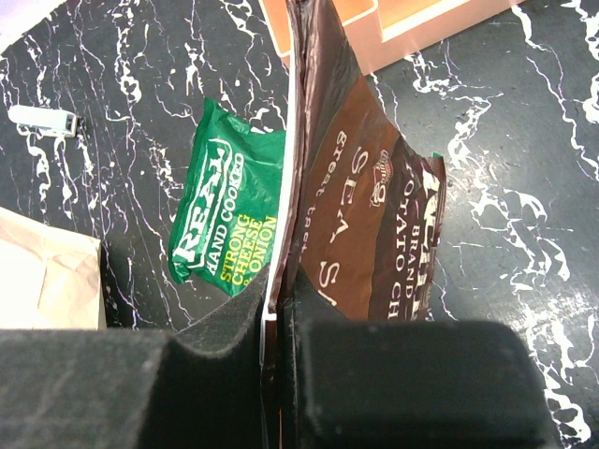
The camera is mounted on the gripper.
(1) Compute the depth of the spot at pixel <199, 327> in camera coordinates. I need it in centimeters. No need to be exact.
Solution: About 8 cm.
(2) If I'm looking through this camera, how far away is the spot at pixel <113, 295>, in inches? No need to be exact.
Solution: Maybe 17 in.
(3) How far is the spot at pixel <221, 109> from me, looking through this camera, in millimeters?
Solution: 377 mm from the camera.
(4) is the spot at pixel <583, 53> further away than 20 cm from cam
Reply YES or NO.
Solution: YES
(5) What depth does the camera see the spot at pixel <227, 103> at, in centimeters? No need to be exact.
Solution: 41 cm.
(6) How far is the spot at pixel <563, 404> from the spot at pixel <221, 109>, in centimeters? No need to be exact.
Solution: Straight line: 39 cm.
